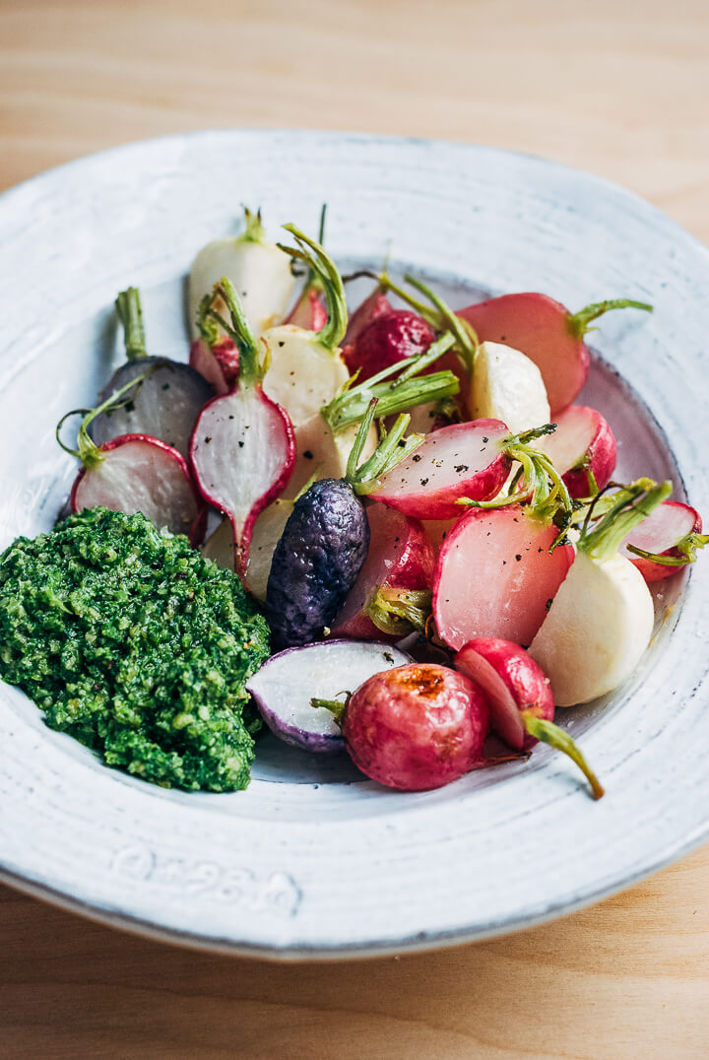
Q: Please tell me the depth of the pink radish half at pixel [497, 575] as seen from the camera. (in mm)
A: 365 mm
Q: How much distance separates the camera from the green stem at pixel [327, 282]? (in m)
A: 0.401 m
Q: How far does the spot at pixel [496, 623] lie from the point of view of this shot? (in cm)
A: 36.7 cm
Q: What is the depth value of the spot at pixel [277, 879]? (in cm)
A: 31.5 cm
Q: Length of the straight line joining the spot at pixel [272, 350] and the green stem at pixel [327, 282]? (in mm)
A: 24 mm
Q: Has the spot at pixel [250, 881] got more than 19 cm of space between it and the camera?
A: yes
